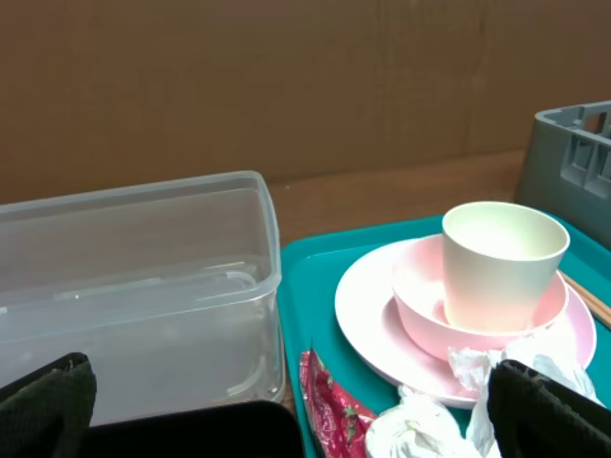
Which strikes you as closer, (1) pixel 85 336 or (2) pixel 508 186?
(1) pixel 85 336

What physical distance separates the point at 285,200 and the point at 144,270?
222 millimetres

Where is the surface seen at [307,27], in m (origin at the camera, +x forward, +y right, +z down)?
(0.536, 0.002, -0.262)

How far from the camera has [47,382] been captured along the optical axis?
3.02 inches

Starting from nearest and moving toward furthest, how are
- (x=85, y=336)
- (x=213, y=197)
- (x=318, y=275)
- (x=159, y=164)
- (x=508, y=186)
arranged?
(x=85, y=336) < (x=213, y=197) < (x=318, y=275) < (x=508, y=186) < (x=159, y=164)

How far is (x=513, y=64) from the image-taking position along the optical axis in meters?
0.588

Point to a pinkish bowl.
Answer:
(427, 309)

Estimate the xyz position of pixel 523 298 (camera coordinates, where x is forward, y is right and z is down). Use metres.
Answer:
(0.267, 0.139, 0.044)

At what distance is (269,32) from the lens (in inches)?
21.01

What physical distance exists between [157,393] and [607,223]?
0.413 meters

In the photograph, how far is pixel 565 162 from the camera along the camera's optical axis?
16.95 inches

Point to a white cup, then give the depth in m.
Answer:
(502, 258), 0.252 m

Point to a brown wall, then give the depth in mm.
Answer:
(266, 76), 560 mm

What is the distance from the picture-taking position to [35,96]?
544mm

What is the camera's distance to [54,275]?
391mm

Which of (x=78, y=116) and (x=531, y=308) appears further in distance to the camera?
(x=78, y=116)

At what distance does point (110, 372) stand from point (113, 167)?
43.1 centimetres

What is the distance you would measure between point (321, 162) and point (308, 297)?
297 millimetres

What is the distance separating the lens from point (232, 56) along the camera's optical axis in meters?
0.543

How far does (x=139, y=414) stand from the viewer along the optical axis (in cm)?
26.9
